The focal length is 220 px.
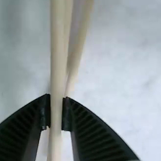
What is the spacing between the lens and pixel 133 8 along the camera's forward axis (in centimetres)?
12.1

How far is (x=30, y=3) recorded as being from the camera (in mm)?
118

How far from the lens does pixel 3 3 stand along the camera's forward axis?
4.62 inches

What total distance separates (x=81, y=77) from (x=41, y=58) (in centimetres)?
2.8

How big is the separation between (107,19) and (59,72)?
4.0 cm

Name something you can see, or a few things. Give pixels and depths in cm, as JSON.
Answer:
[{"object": "white tabletop", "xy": [160, 55], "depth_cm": 13.6}, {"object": "single wooden chopstick", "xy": [57, 31], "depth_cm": 11.8}]

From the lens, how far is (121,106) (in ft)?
0.502

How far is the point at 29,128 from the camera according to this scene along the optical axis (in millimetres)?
106

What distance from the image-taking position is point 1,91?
0.144 meters

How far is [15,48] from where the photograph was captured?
0.427 feet

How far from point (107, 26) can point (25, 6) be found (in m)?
0.047

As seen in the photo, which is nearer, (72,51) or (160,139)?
(72,51)

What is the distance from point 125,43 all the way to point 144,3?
24mm

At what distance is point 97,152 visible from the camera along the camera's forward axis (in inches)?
3.63

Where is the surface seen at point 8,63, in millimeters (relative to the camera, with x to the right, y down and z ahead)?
(-45, -11, 135)

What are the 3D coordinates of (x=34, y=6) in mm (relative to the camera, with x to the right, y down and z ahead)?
(-25, -40, 119)

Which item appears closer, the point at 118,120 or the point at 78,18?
the point at 78,18

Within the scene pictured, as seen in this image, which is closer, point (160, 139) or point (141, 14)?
point (141, 14)
